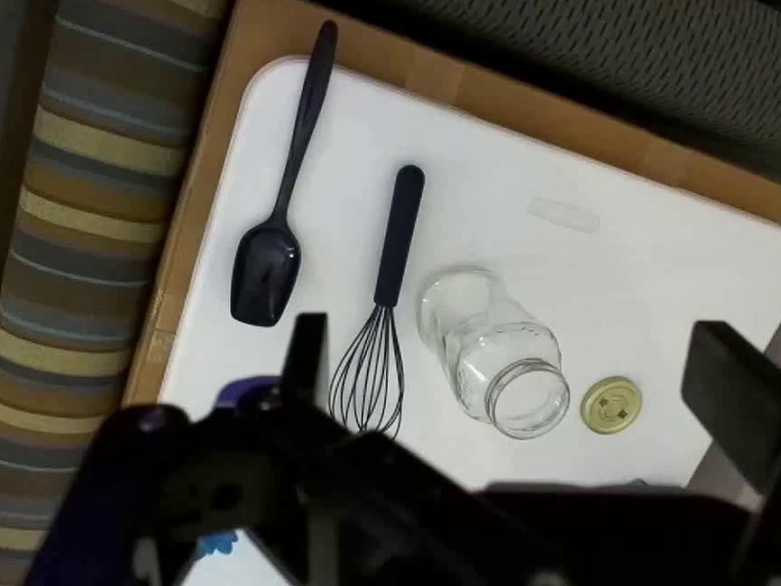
Relative to the camera, the round yellow-green lid sits at a depth of 699 mm.
The round yellow-green lid measures 65 mm across.
